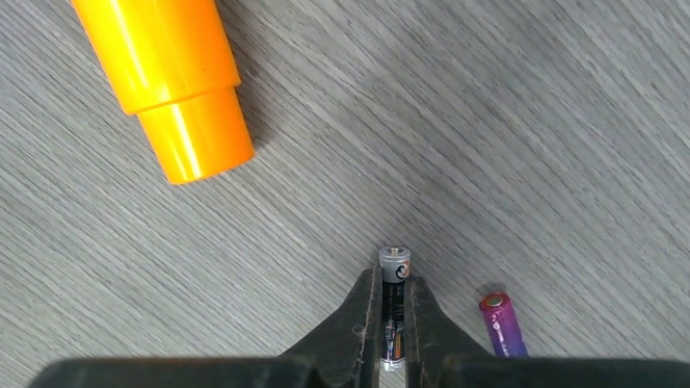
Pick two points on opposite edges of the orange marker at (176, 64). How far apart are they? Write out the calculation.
Actual size: about 3.0 cm
Edges: (112, 87), (229, 47)
Apparent size = sqrt((229 - 112)^2 + (87 - 47)^2) = 124 px
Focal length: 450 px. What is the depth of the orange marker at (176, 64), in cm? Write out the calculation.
Depth = focal length * actual size / apparent size = 450 * 3.0 / 124 = 10.9 cm
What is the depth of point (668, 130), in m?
0.131
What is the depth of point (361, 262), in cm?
15.0
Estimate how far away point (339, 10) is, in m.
0.126
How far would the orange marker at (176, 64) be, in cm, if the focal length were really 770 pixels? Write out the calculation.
Depth = focal length * actual size / apparent size = 770 * 3.0 / 124 = 18.6 cm
